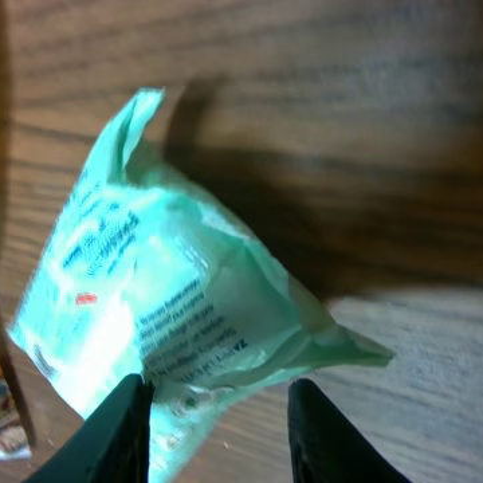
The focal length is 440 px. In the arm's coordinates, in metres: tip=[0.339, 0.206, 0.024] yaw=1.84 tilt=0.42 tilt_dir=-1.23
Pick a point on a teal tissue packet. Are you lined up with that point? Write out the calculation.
Teal tissue packet: at (164, 299)
Going straight down, the gripper lands at: (230, 398)
Error right in the image ~ -0.014 m
Error up in the image ~ 0.025 m
Image right, in the arm's axes = (cos(yaw), sin(yaw)) = (cos(1.84), sin(1.84)) = (-0.266, 0.964)
Image up, in the arm's axes = (-sin(yaw), cos(yaw)) = (-0.964, -0.266)
Move = error right * image right + error up * image up = -0.014 * (-0.266, 0.964) + 0.025 * (-0.964, -0.266) = (-0.020, -0.020) m
Goal = tip + move = (0.339, 0.206) + (-0.020, -0.020) = (0.319, 0.186) m
Distance to move = sqrt((-0.020)**2 + (-0.020)**2) = 0.028 m
Lined up (within 0.02 m)? 0.028 >= 0.02, so no
